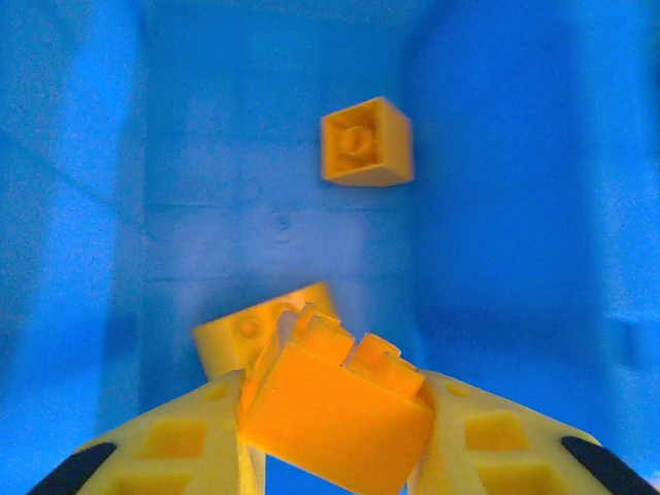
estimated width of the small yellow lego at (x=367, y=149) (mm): 42
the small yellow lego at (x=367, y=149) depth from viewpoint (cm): 18.1
